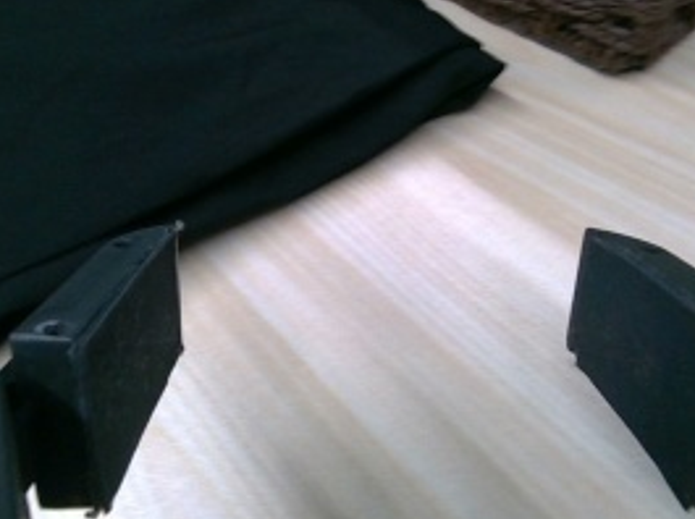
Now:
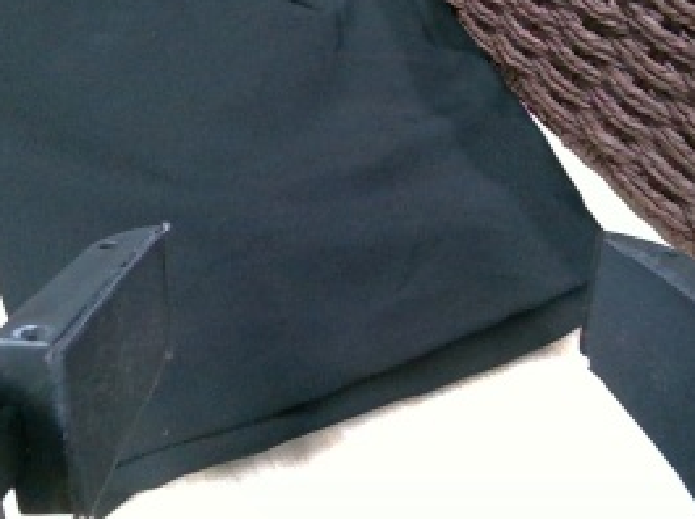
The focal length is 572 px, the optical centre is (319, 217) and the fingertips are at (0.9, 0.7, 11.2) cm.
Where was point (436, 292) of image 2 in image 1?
[279, 89]
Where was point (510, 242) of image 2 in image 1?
[350, 38]
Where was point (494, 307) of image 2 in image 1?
[340, 92]
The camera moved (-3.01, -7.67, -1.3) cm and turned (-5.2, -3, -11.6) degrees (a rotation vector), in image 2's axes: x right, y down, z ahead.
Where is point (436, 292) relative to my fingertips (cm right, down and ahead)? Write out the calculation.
Same point in image 1: (279, 89)
Lens distortion: small
With the camera's turn undone = (279, 89) rotated by (5.2, 3, 11.6) degrees = (341, 31)
Parallax in y = 31 - 292 = -261 px
Pixels from centre = 31 - 217 = -186 px
Depth = (focal length * move down - pixels from centre * move ahead) / parallax = (572 * (-7.67) - (-186) * (-1.3)) / (-261) = (-4387.24 - 241.8) / (-261) = -4629.04 / (-261) = 17.7 cm
Right of the camera = (x - centre x) * depth / focal length = (436 - 319) * 17.7 / 572 = 3.6 cm
Down from the camera = (y - centre y) * depth / focal length = (292 - 217) * 17.7 / 572 = 2.3 cm
Offset = (right, down, depth) - fingertips = (3.6, 2.3, 17.7) - (0.9, 0.7, 11.2) = (2.7, 1.6, 6.5) cm
Between the fingers? no
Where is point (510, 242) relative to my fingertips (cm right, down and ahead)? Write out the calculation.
Same point in image 1: (350, 38)
Lens distortion: small
With the camera's turn undone = (350, 38) rotated by (5.2, 3, 11.6) degrees = (424, -8)
Parallax in y = -8 - 242 = -250 px
Pixels from centre = -8 - 217 = -225 px
Depth = (focal length * move down - pixels from centre * move ahead) / parallax = (572 * (-7.67) - (-225) * (-1.3)) / (-250) = (-4387.24 - 292.5) / (-250) = -4679.74 / (-250) = 18.7 cm
Right of the camera = (x - centre x) * depth / focal length = (510 - 319) * 18.7 / 572 = 6.2 cm
Down from the camera = (y - centre y) * depth / focal length = (242 - 217) * 18.7 / 572 = 0.8 cm
Offset = (right, down, depth) - fingertips = (6.2, 0.8, 18.7) - (0.9, 0.7, 11.2) = (5.3, 0.1, 7.5) cm
Between the fingers? no
